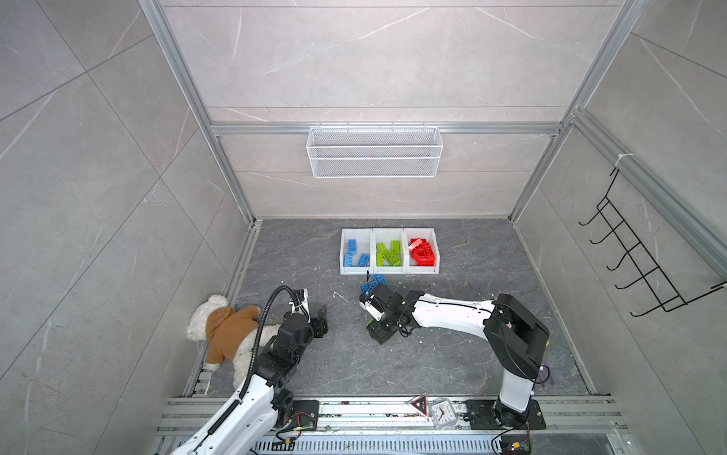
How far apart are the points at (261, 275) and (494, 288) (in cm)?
87.0
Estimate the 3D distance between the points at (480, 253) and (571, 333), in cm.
40.1
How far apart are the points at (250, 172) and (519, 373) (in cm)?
107.3
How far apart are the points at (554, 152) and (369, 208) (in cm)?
73.2
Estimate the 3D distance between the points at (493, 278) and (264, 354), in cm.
82.1
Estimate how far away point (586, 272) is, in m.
0.87
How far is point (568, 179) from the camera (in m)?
0.96
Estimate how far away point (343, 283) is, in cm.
101.9
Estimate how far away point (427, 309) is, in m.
0.60
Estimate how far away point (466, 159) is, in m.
1.04
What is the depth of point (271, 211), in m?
1.25
